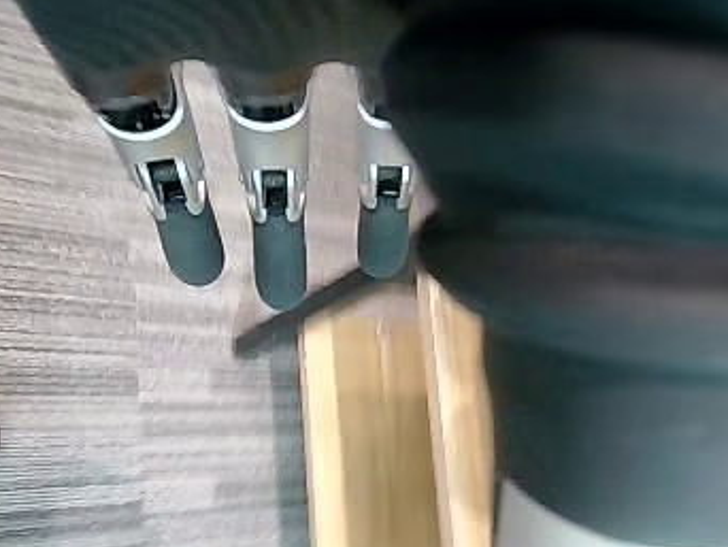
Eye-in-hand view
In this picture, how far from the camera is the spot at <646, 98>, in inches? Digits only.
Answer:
1.8
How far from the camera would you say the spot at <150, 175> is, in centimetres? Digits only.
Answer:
12.9
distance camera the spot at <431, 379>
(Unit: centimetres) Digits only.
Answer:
45.0
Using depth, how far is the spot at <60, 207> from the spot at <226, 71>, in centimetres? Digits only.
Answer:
60.2
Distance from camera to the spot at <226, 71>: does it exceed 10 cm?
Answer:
No
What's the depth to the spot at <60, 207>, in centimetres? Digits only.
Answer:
61.4
